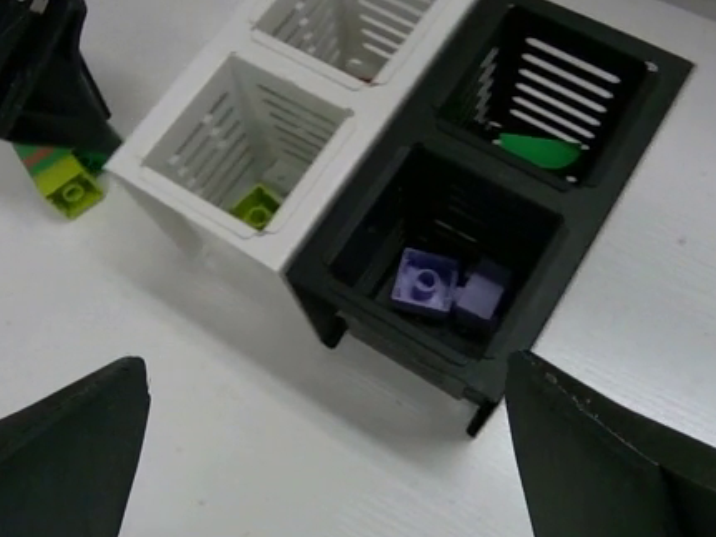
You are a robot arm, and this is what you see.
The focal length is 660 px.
Along the camera's viewing axis, the yellow-green brick at column 255, row 203 is 40.9 cm out.
The distance from point column 658, row 9 to the yellow-green brick at column 255, row 203 is 32.5 cm.
Of point column 499, row 30 and point column 701, row 351, the one nearer the lens is point column 499, row 30.
Relative to the camera, point column 311, row 152 sits at a depth of 38.6 cm.
Point column 495, row 536 sits 36.3 cm from the camera.
The range from the camera to point column 658, row 9 is 47.8 cm.
